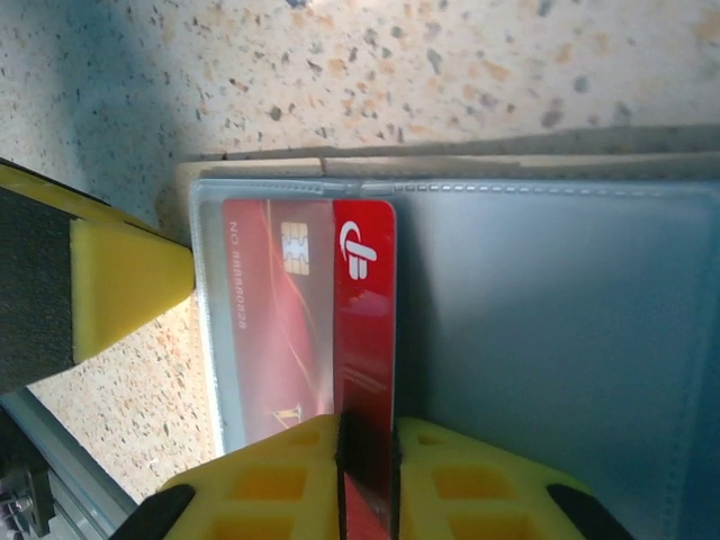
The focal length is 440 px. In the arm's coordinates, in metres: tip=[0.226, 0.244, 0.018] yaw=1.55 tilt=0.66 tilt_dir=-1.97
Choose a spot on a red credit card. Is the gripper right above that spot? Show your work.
Red credit card: at (366, 293)
Spot straight below the gripper: (368, 438)
Offset right in the image ≈ 0.002 m
Offset up in the image ≈ 0.032 m
Image right, in the arm's axes = (cos(yaw), sin(yaw)) = (cos(1.55), sin(1.55)) = (0.021, 1.000)
Image up, in the arm's axes = (-sin(yaw), cos(yaw)) = (-1.000, 0.021)
Move = offset right · image right + offset up · image up = 0.002 · (0.021, 1.000) + 0.032 · (-1.000, 0.021) = (-0.032, 0.003) m
Target = tip + move = (0.226, 0.244) + (-0.032, 0.003) = (0.194, 0.247) m
Distance to move = √((-0.032)² + 0.003²) = 0.032 m
Lined up (within 0.02 m)? 0.032 ≥ 0.02, so no
